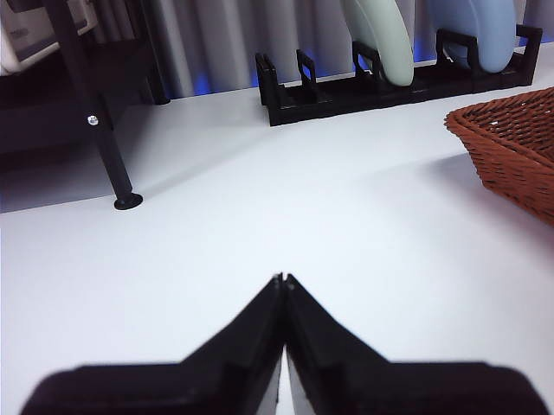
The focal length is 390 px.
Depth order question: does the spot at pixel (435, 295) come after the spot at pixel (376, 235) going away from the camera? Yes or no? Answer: no
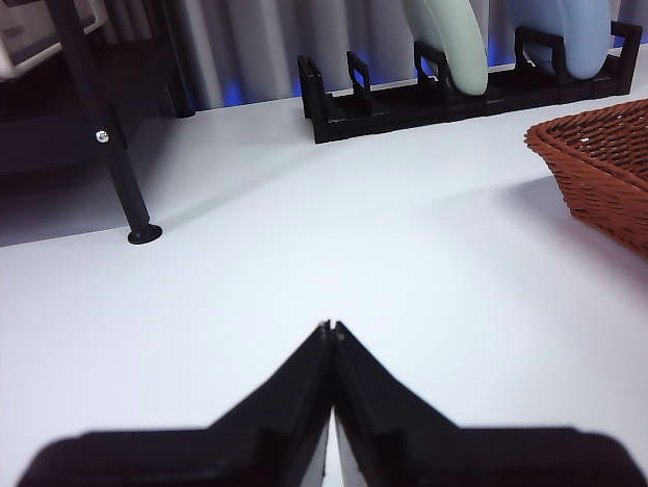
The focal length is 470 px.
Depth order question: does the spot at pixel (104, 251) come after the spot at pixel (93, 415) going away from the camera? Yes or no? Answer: yes
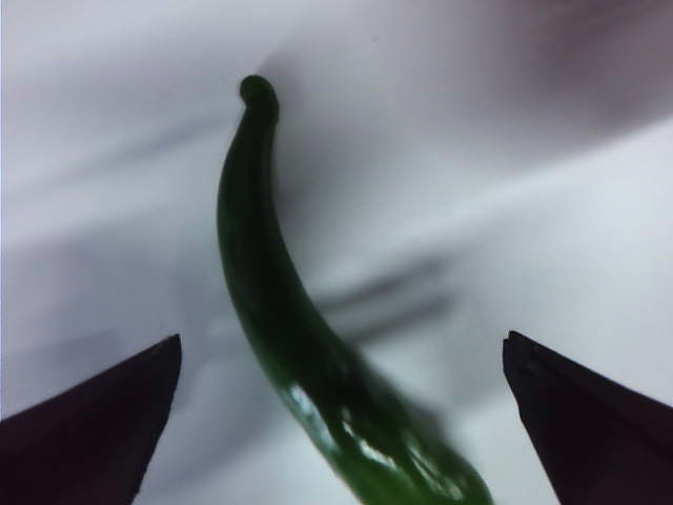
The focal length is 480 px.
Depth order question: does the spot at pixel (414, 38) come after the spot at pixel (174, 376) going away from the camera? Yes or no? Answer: yes
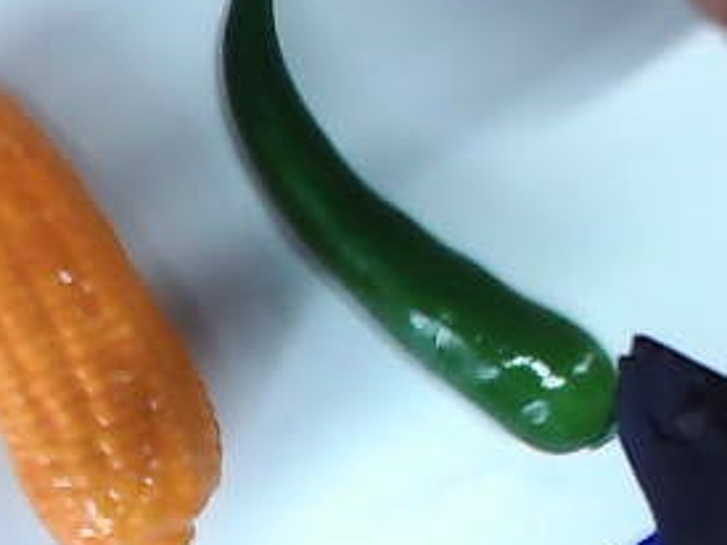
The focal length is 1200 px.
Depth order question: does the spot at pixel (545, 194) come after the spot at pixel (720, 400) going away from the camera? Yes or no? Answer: yes
